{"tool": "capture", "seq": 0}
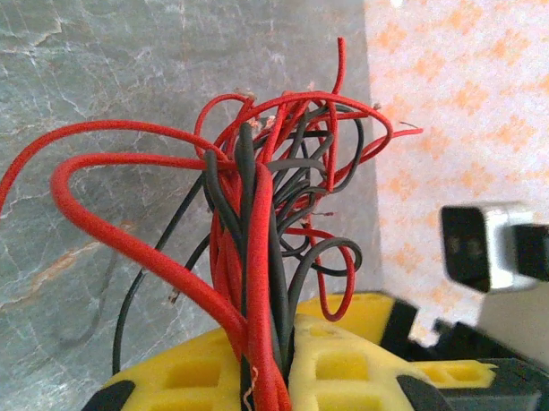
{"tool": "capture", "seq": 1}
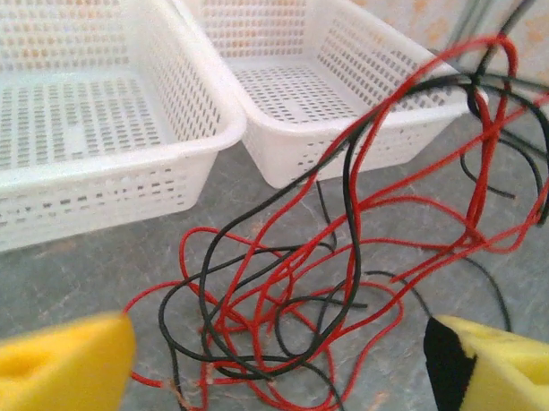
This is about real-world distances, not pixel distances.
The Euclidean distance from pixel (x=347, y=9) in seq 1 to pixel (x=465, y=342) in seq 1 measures 549 mm.
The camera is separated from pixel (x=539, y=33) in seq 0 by 563 mm.
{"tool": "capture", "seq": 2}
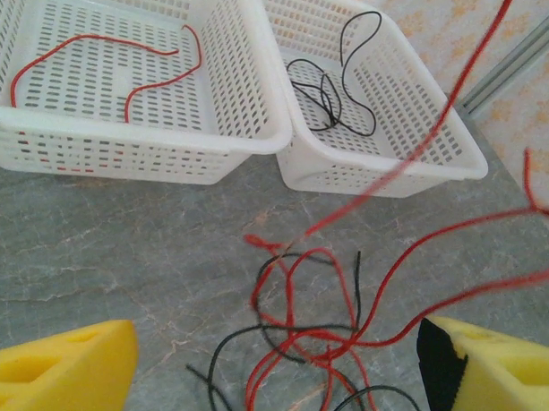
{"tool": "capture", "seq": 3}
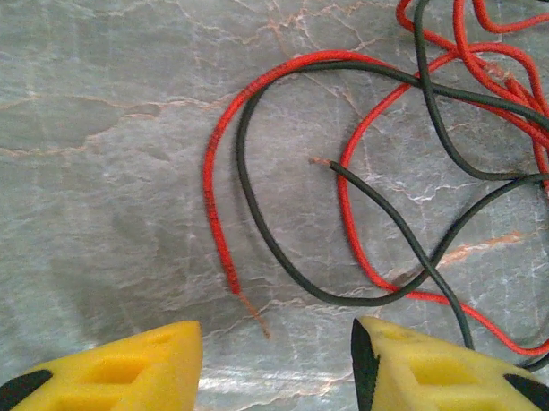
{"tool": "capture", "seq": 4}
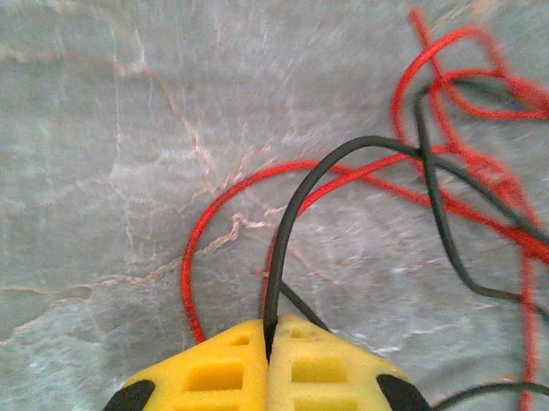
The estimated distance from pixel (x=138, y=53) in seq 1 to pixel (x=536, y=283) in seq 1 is 537 mm.
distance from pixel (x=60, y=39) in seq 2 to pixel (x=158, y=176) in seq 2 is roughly 218 mm
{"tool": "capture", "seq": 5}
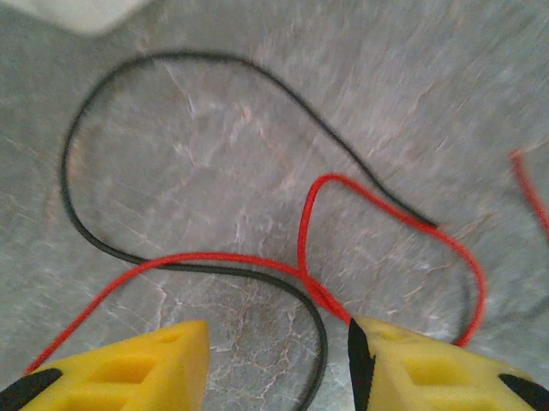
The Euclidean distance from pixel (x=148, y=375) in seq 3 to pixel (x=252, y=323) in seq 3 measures 66 mm.
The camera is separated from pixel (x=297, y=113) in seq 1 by 472 mm.
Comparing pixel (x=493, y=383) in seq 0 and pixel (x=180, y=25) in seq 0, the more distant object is pixel (x=180, y=25) in seq 0.
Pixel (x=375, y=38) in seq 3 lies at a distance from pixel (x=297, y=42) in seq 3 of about 35 mm.
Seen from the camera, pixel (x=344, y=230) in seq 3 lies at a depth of 139 mm.
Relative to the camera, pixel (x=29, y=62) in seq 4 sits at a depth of 117 mm.
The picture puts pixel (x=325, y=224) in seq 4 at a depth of 136 mm.
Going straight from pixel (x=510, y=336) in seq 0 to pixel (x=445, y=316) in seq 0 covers 552 mm.
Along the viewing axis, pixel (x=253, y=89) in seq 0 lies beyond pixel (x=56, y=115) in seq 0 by 139 mm.
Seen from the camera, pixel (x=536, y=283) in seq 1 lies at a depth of 337 mm.
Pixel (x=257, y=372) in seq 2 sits 284 mm from the camera.
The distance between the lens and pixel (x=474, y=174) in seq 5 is 159 mm.
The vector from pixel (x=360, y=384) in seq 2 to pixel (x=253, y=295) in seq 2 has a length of 126 mm.
